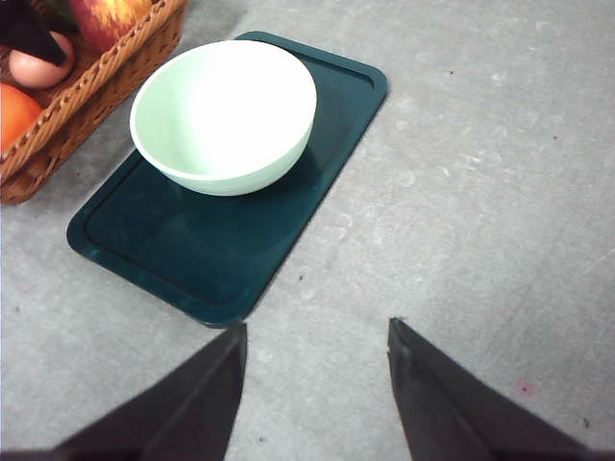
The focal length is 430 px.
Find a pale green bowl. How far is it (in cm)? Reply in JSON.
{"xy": [223, 109], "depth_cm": 36.4}
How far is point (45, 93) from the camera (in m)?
0.399
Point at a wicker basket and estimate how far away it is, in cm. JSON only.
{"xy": [91, 86], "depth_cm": 33.4}
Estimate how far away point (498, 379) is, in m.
0.271
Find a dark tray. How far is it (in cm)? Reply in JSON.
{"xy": [241, 250], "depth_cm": 32.0}
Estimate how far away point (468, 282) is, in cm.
30.2
